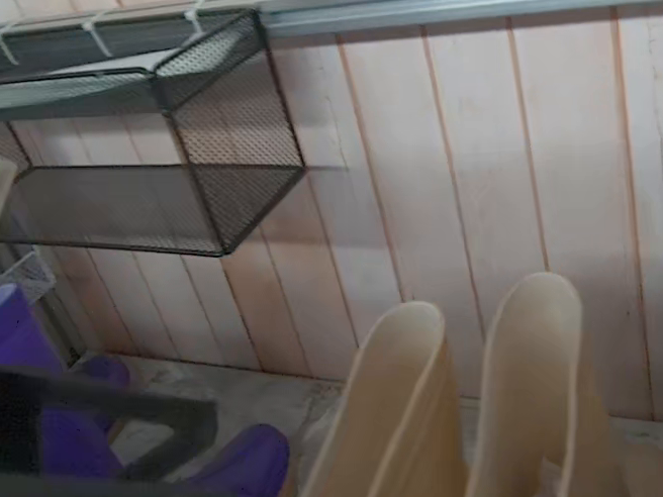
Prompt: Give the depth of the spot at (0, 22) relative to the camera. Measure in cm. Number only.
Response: 74.0

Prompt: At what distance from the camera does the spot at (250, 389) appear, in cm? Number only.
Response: 80.7

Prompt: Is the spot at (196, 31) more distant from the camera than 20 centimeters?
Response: Yes

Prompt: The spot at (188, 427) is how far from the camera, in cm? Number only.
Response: 28.5

